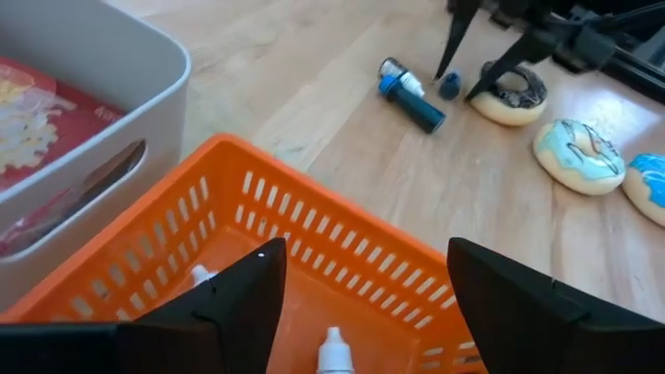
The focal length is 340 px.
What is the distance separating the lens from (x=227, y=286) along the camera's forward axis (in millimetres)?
72

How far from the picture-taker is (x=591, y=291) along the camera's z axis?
0.796ft

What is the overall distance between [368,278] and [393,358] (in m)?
0.04

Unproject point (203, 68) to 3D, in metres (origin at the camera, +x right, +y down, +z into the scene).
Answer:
(-0.104, -0.096, 0.262)

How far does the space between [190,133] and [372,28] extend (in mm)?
259

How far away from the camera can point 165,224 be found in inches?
5.42

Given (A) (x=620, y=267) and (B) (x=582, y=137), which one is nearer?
(A) (x=620, y=267)

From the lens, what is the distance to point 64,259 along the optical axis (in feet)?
0.42

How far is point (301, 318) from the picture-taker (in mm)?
173

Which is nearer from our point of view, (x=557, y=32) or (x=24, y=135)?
(x=24, y=135)

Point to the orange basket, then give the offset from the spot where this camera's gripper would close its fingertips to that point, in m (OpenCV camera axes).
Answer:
(343, 271), offset (-0.006, 0.024, 0.070)

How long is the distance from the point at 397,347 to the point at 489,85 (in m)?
0.26

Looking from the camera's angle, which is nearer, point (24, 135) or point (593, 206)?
point (24, 135)

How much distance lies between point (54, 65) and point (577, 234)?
0.38 metres

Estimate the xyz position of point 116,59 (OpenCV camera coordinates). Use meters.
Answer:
(-0.106, -0.063, 0.162)

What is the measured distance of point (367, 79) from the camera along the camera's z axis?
0.32 m

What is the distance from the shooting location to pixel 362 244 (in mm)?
162

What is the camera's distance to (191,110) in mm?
234
